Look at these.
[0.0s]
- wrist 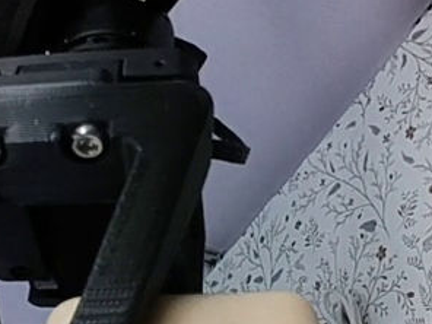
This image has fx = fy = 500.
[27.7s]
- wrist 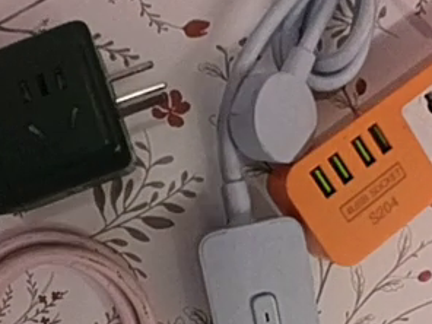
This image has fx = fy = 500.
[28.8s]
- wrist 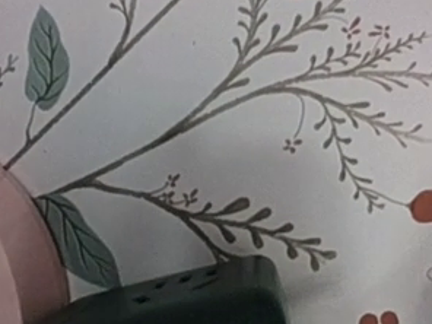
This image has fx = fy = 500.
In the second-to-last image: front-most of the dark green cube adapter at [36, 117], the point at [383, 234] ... The dark green cube adapter at [36, 117]
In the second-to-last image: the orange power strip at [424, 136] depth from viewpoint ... 201 millimeters
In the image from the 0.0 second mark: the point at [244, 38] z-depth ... 759 millimeters
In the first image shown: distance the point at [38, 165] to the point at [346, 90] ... 788 millimeters
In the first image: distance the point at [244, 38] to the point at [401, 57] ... 240 millimeters
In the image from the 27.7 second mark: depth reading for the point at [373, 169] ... 198 millimeters
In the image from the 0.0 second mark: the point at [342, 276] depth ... 641 millimeters
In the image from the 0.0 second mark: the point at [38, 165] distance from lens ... 97 millimeters
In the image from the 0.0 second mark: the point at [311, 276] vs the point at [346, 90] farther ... The point at [346, 90]
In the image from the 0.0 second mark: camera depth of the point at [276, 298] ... 94 millimeters
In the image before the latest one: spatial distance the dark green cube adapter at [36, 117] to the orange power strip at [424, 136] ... 155 millimeters
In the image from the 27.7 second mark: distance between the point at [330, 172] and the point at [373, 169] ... 19 millimeters
